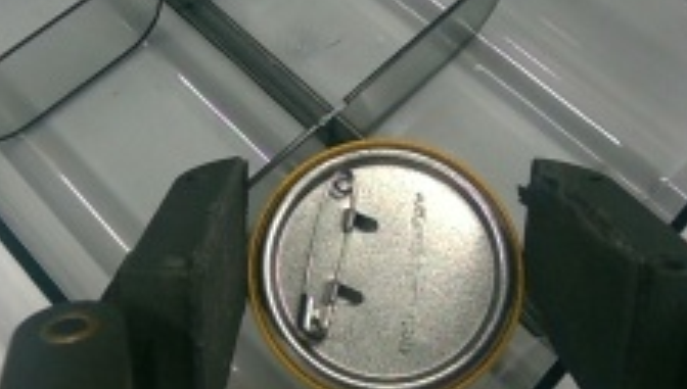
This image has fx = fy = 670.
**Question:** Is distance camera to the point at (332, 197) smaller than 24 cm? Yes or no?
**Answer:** yes

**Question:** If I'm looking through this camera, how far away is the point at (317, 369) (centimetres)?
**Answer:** 9.4

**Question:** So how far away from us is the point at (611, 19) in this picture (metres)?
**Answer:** 0.175

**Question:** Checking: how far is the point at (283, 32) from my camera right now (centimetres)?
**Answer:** 17.0

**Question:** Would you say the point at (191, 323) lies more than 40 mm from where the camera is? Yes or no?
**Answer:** yes

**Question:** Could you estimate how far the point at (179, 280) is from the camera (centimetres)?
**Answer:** 7.1

